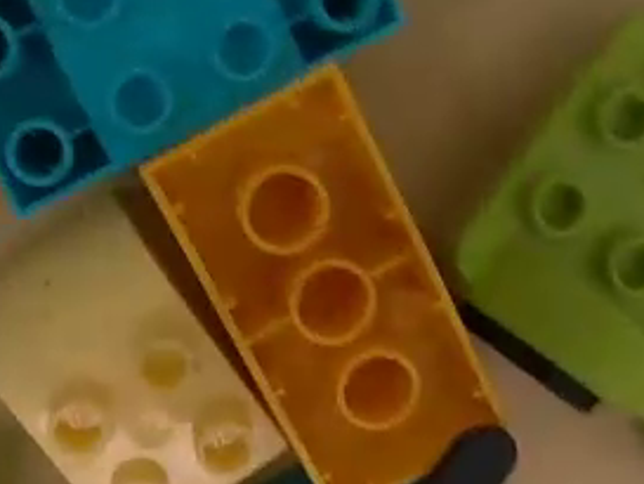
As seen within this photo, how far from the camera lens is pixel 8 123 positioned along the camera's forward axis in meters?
0.13

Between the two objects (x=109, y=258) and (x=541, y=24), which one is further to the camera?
(x=541, y=24)

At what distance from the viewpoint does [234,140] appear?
13.5cm

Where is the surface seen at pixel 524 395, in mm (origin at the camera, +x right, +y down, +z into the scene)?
(38, 29, 181)

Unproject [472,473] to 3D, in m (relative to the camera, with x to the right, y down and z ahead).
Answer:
(0.024, 0.037, 0.151)

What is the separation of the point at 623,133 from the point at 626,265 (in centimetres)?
2.1

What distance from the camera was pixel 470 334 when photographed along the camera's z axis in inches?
6.88

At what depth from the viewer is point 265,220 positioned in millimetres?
140

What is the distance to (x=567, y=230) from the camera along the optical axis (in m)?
0.15

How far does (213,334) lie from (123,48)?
0.05 meters

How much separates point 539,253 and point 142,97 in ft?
0.22

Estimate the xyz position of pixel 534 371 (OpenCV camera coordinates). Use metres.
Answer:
(0.035, 0.022, 0.160)

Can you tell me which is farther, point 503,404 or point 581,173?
point 503,404

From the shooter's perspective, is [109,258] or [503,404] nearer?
[109,258]

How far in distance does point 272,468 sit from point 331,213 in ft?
0.17

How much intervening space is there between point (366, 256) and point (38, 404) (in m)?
0.06

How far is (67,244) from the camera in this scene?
14.6 centimetres

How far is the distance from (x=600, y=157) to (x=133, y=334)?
7.8 cm

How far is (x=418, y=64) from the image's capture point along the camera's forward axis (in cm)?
16.4

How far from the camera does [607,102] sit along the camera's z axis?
14.9 cm

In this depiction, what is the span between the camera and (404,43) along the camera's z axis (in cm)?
16.3
